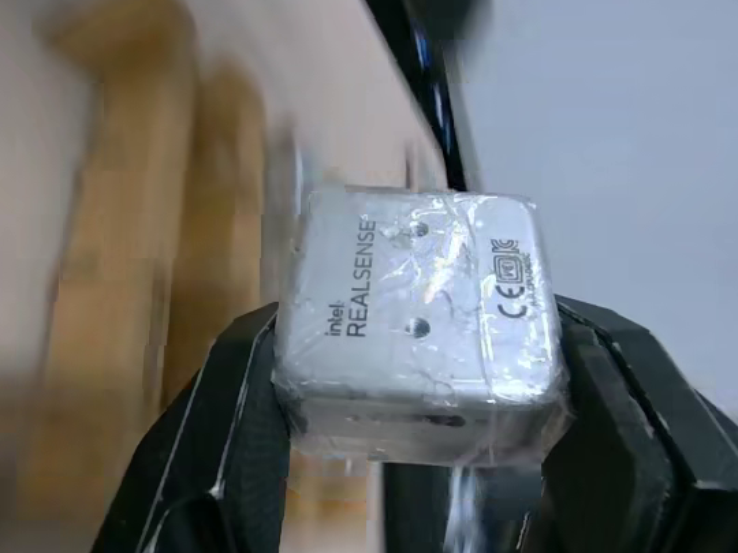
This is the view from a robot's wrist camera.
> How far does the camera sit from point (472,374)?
7.5 centimetres
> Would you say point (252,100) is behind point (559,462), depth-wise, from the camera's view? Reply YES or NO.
YES
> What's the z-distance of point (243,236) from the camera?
19.5 centimetres
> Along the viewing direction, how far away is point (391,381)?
7.5 centimetres
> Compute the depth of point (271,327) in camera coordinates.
8.4 centimetres
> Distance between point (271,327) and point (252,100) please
16.3 centimetres
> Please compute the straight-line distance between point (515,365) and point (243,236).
13.8 centimetres
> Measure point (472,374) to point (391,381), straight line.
1.1 centimetres
